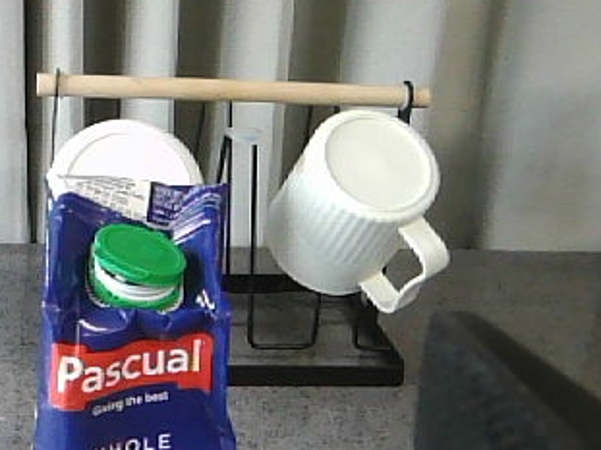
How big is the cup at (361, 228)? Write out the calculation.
Real size ≈ 11.5 cm
Edge pixels: (322, 292), (419, 136)
Apparent size = √((419 − 322)² + (292 − 136)²) = 184 px
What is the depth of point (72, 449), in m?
0.285
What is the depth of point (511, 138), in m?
0.804
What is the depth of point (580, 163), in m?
0.796
